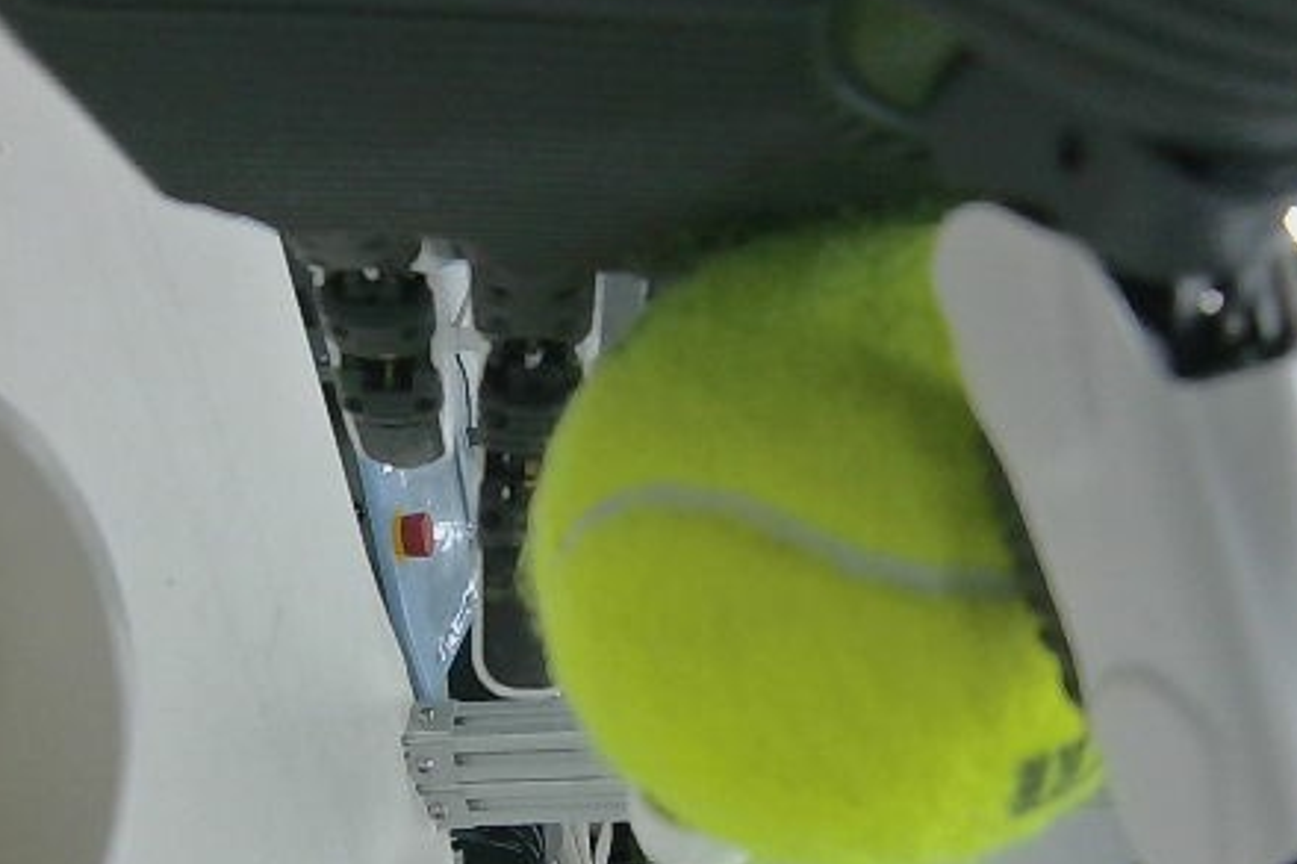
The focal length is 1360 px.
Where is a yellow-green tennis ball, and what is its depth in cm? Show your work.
Location: (788, 620)
Endpoints: (549, 650), (999, 510)
Apparent span = √((999 − 549)² + (650 − 510)²) = 471 px
Real span ≈ 3.8 cm
Distance from the camera = focal length × real span ÷ apparent span = 1360 × 3.8 ÷ 471 = 11.0 cm
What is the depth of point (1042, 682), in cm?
10.2
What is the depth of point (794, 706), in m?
0.10
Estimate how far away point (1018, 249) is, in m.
0.08
